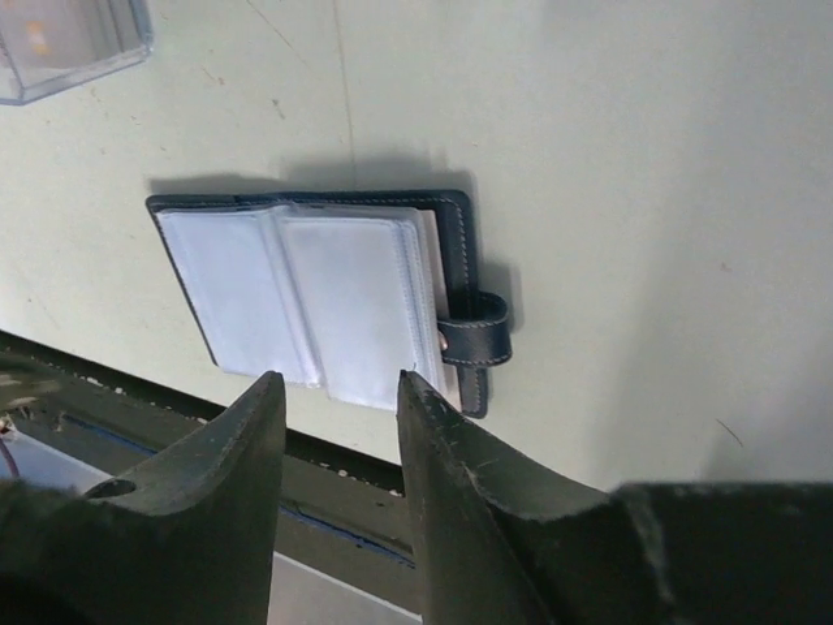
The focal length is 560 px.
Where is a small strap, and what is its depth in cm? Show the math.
Location: (478, 337)
Edges: (442, 332), (509, 328)
Size in the image = √((509 - 442)² + (332 - 328)²) = 67 px
True size ≈ 2.5 cm
Depth = focal length × true size / size in the image = 560 × 2.5 / 67 = 20.9 cm
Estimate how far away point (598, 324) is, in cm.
19.9
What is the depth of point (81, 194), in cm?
29.6
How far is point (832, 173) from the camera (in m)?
0.14
